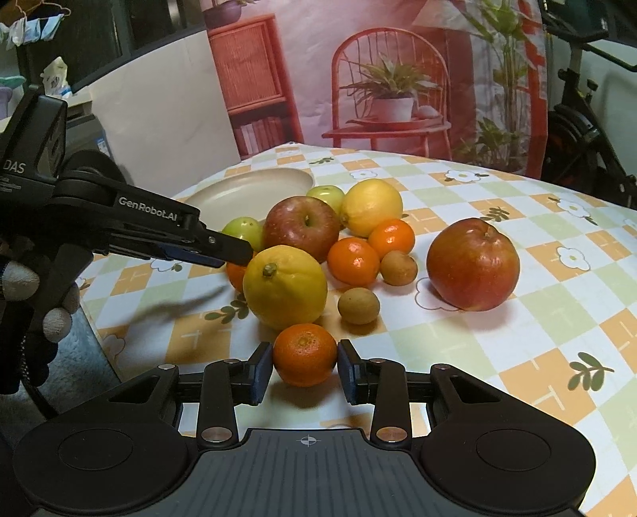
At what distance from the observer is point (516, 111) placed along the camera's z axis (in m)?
0.79

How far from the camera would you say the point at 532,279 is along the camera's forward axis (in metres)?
0.20

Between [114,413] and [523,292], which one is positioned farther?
[523,292]

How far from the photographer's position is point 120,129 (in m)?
1.03

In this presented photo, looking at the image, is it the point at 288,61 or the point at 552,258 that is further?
the point at 288,61

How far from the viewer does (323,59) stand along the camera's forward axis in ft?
2.37

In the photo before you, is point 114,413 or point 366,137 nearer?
point 114,413

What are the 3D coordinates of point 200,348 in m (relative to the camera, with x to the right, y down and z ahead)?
(-0.079, 0.054, 0.211)

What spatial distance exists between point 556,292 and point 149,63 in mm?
1437

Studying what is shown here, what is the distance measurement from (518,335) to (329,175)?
370mm

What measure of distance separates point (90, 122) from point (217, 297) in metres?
1.28

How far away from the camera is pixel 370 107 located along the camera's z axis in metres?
0.82

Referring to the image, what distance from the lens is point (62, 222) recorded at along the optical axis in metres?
0.12

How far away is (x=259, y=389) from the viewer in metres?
0.10

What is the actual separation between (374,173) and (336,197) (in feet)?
0.58

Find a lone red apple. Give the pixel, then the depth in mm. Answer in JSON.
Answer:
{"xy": [473, 264], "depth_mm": 165}

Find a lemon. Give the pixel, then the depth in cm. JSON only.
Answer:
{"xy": [285, 288], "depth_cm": 17.0}

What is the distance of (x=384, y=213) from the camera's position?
25.7 centimetres

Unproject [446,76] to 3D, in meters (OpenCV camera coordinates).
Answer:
(0.476, -0.677, 0.743)
